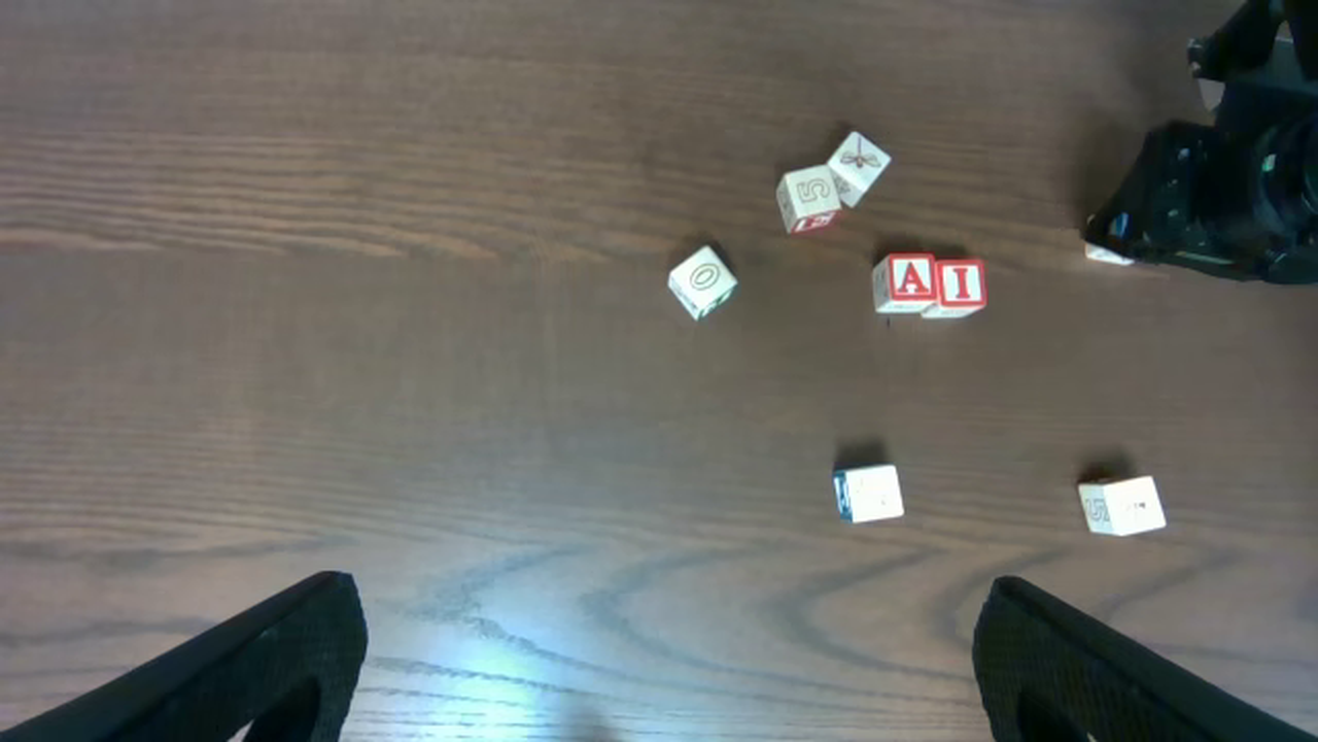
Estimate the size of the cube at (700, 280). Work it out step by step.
Real size ≈ 3.4 cm
Edges: (685, 260), (718, 304)
Size in the image = sqrt((718 - 685)^2 + (304 - 260)^2) = 55 px
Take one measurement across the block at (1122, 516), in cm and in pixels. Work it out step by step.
Real size ≈ 3.2 cm
Edges: (1119, 482), (1125, 535)
Size in the image = sqrt((1125 - 1119)^2 + (535 - 482)^2) = 53 px
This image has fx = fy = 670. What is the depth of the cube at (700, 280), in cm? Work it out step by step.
Depth = focal length * real size / size in the image = 670 * 3.4 / 55 = 41.4 cm
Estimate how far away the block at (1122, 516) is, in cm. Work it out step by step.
Depth = focal length * real size / size in the image = 670 * 3.2 / 53 = 40.5 cm
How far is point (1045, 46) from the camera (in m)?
0.469
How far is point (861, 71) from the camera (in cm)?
46.3
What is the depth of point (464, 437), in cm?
41.8
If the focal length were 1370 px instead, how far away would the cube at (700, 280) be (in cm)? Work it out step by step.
Depth = focal length * real size / size in the image = 1370 * 3.4 / 55 = 84.7 cm
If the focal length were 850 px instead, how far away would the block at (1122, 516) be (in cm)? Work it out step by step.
Depth = focal length * real size / size in the image = 850 * 3.2 / 53 = 51.3 cm
